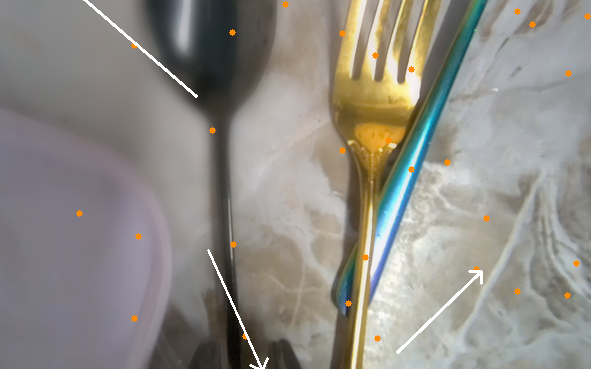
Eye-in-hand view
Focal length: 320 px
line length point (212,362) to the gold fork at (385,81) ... 9.1 centimetres.
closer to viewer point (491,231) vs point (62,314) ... Point (62,314).
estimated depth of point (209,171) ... 9.7 centimetres.
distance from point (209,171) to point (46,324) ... 6.7 centimetres.
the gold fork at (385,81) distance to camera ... 10.2 centimetres.
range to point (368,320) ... 10.6 centimetres.
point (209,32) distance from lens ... 8.3 centimetres.
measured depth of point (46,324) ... 8.9 centimetres.
